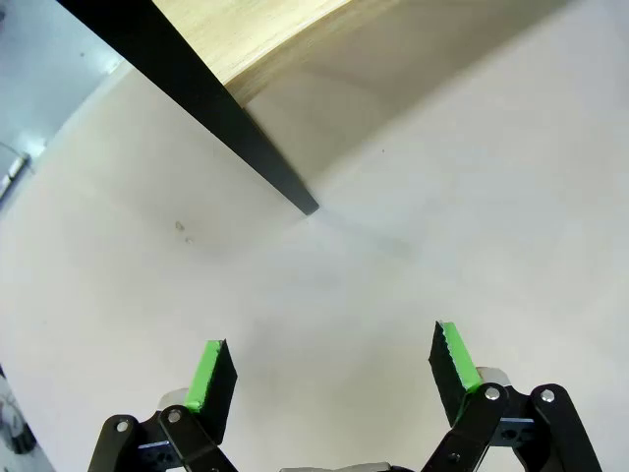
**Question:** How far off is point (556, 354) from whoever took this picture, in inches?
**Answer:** approx. 8.1 inches

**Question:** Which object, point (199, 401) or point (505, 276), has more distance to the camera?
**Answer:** point (505, 276)

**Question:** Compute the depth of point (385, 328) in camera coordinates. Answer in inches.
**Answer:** approx. 9.0 inches

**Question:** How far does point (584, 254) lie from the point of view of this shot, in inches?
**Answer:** approx. 8.2 inches

